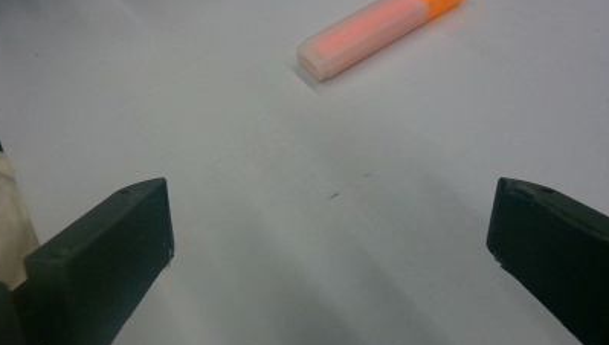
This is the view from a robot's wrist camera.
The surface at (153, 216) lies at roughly 8.4 centimeters from the camera.
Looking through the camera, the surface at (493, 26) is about 20.0 centimeters away.
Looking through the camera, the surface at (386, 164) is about 16.0 centimeters away.
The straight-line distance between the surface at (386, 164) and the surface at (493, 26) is 11.9 centimeters.
